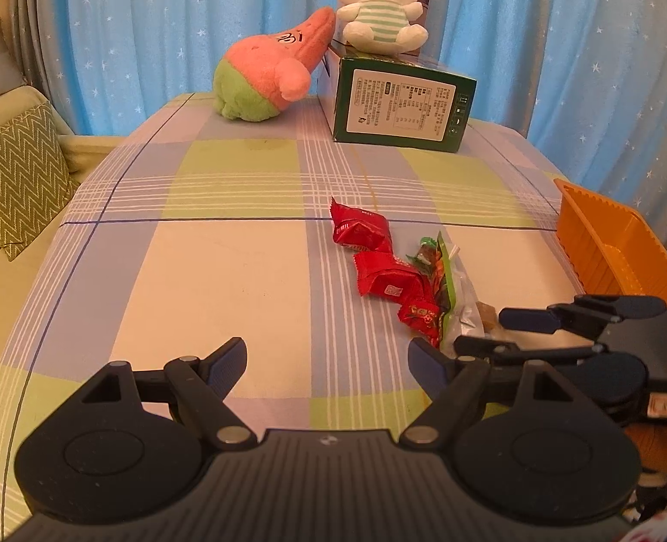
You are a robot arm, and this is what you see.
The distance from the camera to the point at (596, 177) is 70.9cm.
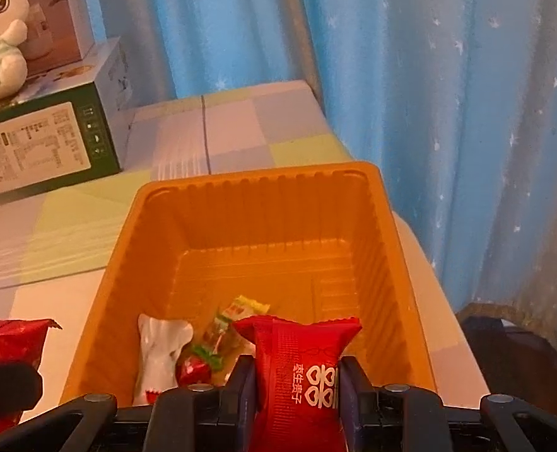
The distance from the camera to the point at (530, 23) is 69.6cm.
